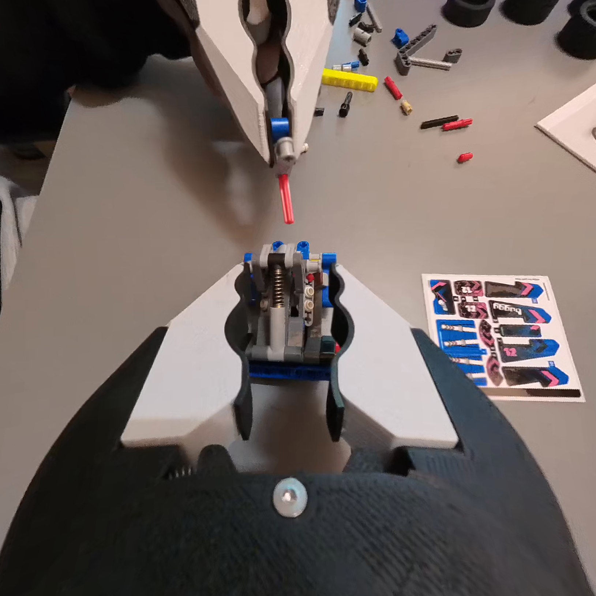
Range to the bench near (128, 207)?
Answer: 21 cm
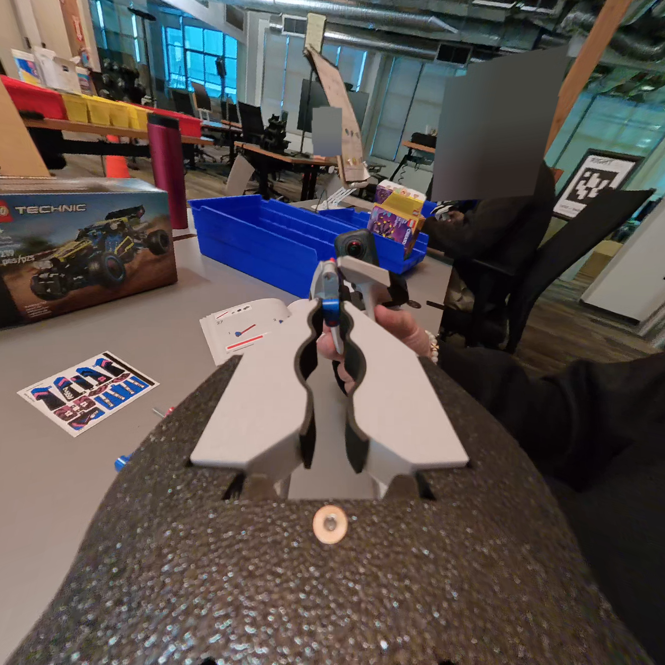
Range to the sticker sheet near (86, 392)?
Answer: 28 cm
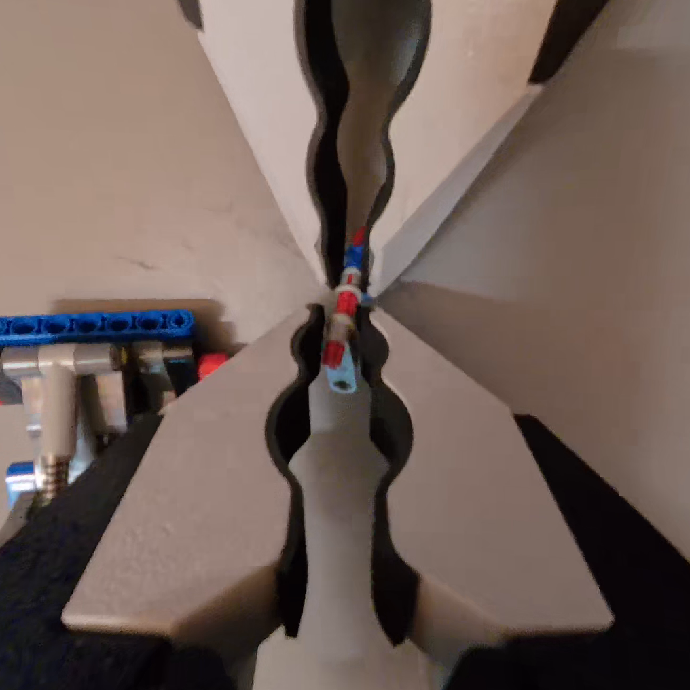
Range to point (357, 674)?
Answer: 18 cm
